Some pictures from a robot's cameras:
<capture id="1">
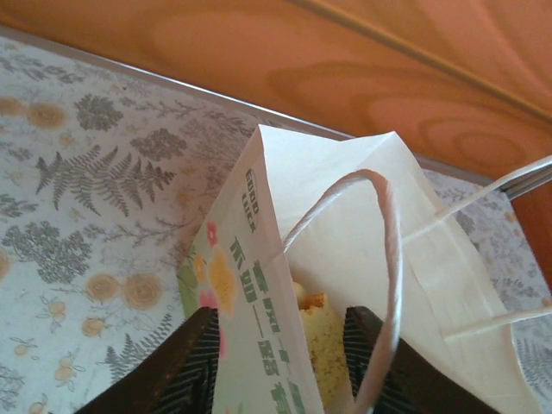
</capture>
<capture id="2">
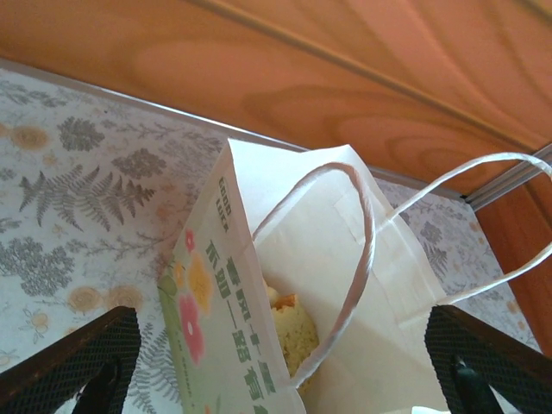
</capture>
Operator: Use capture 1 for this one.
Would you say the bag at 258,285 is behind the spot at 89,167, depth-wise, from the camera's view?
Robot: No
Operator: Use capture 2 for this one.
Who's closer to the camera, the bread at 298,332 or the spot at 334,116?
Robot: The bread at 298,332
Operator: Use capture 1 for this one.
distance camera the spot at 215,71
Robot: 55.4cm
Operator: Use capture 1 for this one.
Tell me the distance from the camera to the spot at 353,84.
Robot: 59.4cm
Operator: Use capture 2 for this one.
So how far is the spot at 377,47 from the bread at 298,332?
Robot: 47.3cm
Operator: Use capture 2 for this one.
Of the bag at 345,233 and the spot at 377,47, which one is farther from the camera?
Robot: The spot at 377,47
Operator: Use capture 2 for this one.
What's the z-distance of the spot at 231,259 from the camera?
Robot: 21.9cm
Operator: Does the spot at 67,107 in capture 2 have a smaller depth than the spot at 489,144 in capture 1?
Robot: Yes
